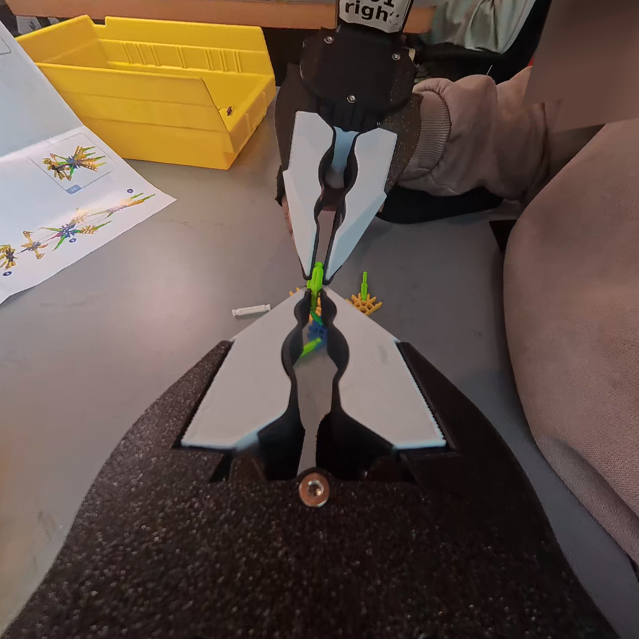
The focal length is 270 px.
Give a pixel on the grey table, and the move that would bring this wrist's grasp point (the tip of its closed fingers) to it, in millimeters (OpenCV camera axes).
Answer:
(121, 328), offset (-170, 22, 77)

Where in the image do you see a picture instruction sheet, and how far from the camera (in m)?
(69, 193), 0.306 m

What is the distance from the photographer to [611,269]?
166 mm

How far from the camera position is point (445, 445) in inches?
2.54

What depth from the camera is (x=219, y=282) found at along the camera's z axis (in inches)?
10.24

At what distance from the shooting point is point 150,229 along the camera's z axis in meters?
0.300

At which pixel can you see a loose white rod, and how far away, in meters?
[251,310], 0.237 meters

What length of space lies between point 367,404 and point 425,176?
0.288 m

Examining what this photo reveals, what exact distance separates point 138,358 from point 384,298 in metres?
0.216

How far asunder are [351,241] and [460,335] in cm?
13.6

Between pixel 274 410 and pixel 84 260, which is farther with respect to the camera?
pixel 84 260

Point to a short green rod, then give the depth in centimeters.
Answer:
(317,273), 15.0 centimeters

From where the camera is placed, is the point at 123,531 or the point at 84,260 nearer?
the point at 123,531

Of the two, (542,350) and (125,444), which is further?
(542,350)

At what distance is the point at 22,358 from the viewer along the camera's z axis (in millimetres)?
214

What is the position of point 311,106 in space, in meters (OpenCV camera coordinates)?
(-0.005, -0.132, 0.166)

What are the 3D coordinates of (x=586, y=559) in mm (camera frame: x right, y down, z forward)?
(151, 136, 151)

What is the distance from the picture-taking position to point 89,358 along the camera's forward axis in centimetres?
21.5

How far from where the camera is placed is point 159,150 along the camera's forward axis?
35.7 cm

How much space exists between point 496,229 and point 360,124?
0.721 ft

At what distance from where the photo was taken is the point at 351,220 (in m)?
0.158
